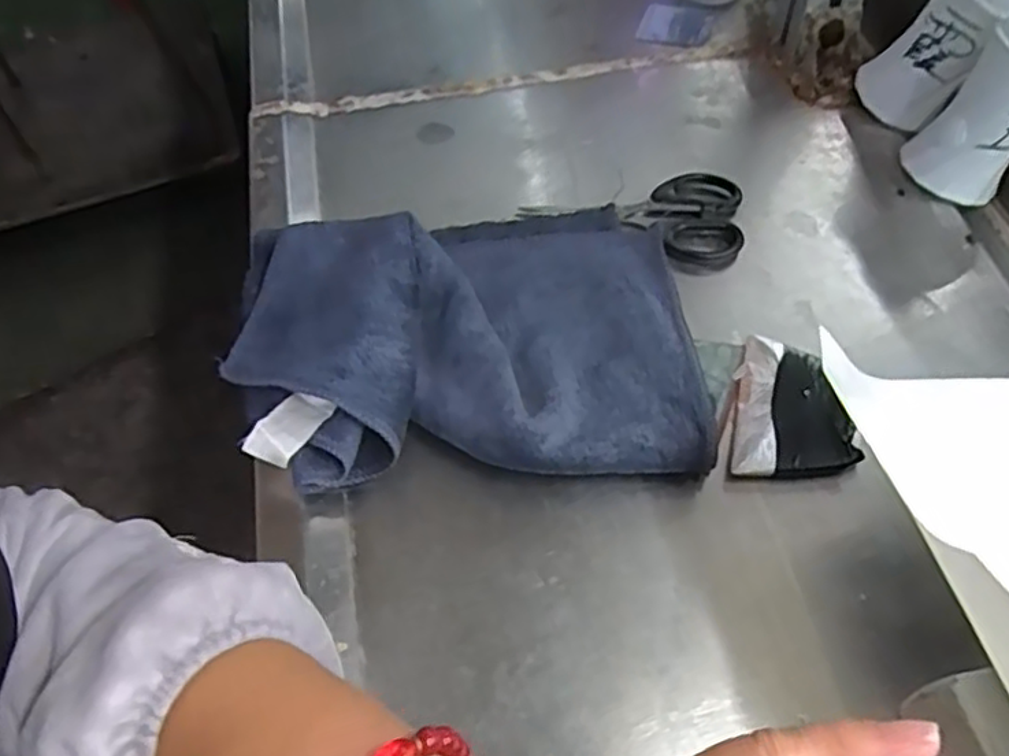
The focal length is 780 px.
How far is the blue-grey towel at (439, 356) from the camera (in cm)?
41.3
